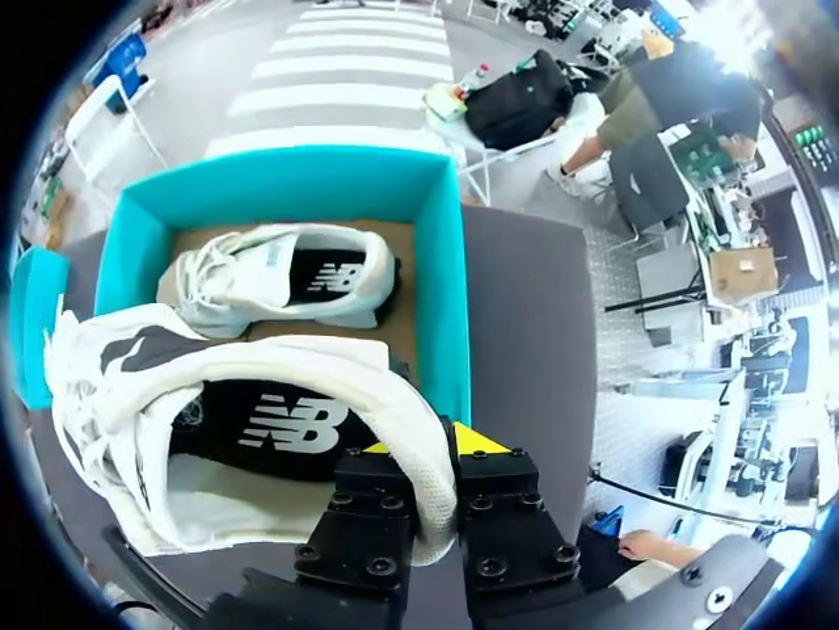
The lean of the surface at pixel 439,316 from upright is 2 deg.
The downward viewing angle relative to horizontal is 75 deg.
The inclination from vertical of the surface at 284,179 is 2 deg.
